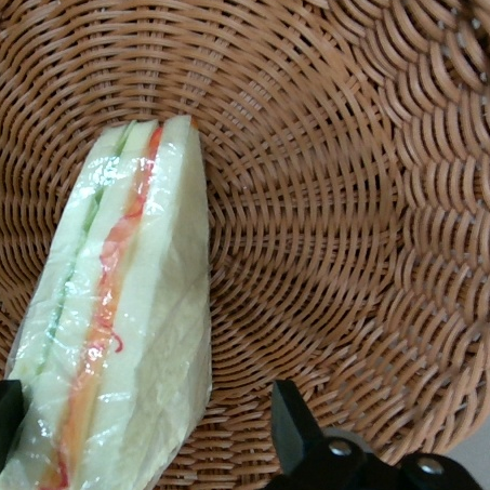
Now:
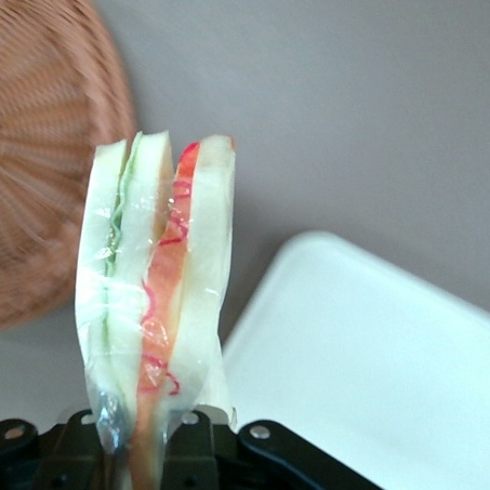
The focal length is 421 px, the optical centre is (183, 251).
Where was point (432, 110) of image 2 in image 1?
out of view
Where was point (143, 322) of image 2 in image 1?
moved
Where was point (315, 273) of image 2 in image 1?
out of view
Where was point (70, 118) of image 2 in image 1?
[340, 284]
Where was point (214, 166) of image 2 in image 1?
moved
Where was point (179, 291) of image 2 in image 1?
moved
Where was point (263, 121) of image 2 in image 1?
out of view
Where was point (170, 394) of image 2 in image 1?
moved
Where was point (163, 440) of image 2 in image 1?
moved
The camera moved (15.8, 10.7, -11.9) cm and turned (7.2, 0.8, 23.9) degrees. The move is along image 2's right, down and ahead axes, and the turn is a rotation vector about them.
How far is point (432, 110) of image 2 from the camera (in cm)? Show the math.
Match in image 1: out of view, so can't triangulate
Depth ≈ 30.2 cm
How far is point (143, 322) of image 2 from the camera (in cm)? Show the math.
Match in image 1: it moved, so can't triangulate
Depth ≈ 11.5 cm
